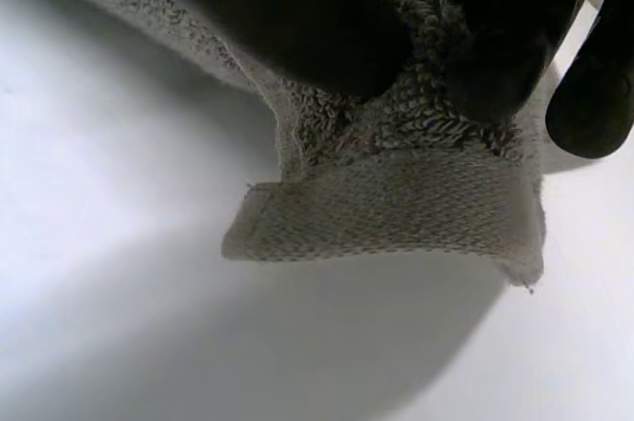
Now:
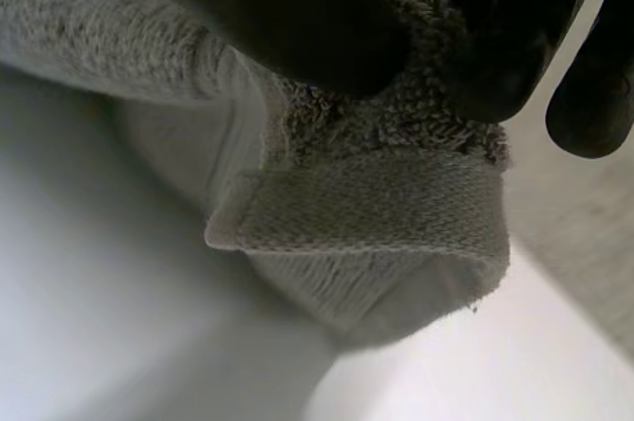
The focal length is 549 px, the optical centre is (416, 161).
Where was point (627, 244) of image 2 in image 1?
out of view
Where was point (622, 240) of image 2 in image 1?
out of view
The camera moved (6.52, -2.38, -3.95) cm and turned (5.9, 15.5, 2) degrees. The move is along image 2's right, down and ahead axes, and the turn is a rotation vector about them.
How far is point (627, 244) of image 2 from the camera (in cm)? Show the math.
In image 1: out of view, so can't triangulate
Estimated depth ≈ 66.2 cm
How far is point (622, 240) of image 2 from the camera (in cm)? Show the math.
In image 1: out of view, so can't triangulate
Estimated depth ≈ 66.2 cm
